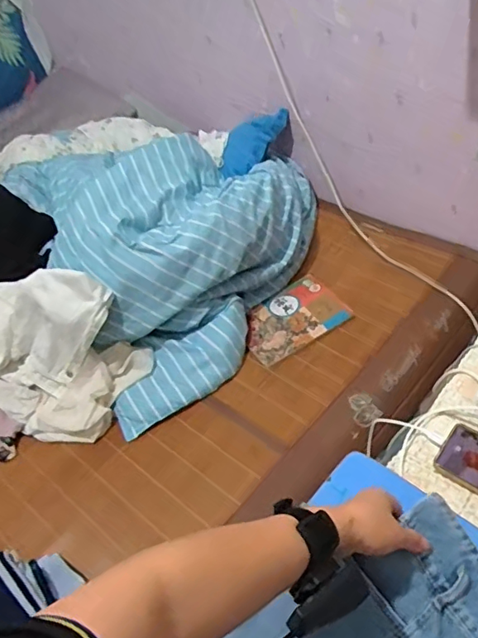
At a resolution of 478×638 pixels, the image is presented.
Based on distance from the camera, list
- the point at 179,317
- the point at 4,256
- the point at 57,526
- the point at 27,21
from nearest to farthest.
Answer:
the point at 57,526, the point at 179,317, the point at 4,256, the point at 27,21

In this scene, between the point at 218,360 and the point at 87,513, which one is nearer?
the point at 87,513

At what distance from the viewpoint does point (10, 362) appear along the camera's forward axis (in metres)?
1.19

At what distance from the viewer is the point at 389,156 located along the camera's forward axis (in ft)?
4.38

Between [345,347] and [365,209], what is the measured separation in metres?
0.47

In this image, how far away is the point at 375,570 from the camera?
0.52 meters

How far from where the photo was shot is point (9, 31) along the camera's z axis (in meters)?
1.87

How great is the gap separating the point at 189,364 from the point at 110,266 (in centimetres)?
26.8

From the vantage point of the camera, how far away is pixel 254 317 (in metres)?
1.27

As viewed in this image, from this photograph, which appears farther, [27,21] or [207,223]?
[27,21]

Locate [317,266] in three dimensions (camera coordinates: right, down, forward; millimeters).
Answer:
(210, -137, 1398)

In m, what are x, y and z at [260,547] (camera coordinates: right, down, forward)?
(0.017, 0.171, 0.391)

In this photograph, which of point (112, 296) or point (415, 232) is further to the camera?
point (415, 232)

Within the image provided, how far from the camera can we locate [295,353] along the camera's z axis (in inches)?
47.15

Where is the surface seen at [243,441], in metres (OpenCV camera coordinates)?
(0.010, 0.257, 1.109)

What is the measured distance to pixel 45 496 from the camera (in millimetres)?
1062

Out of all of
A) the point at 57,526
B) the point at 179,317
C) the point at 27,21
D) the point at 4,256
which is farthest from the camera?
the point at 27,21

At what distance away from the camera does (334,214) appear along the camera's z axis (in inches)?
57.97

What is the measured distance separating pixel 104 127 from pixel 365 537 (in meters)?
1.53

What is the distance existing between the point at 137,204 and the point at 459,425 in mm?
833

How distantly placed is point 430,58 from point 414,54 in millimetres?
35

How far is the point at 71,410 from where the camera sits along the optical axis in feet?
3.73

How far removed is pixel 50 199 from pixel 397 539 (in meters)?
1.26
